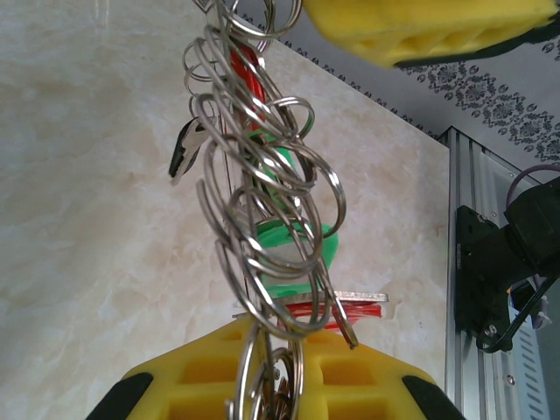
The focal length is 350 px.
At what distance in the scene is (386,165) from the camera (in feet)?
1.62

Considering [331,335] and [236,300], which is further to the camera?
[236,300]

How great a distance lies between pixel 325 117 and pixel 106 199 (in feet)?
1.07

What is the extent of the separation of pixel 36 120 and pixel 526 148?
0.75 meters

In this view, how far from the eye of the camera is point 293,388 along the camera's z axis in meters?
0.06

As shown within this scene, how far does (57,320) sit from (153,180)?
145 millimetres

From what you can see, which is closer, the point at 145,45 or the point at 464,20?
the point at 464,20

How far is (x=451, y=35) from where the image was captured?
0.292 ft

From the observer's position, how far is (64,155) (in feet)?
1.01

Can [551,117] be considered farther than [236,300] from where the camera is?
Yes

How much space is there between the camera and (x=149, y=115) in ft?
1.22

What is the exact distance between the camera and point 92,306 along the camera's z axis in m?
0.25

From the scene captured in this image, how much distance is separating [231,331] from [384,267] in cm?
33.2

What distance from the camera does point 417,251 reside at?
420 mm

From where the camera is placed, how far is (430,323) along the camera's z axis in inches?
14.43

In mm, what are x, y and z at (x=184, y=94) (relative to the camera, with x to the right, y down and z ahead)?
(-108, -143, 413)

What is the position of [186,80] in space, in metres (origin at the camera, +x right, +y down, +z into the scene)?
(-0.105, -0.159, 0.411)

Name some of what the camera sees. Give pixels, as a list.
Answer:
- tangled rings [255, 175]
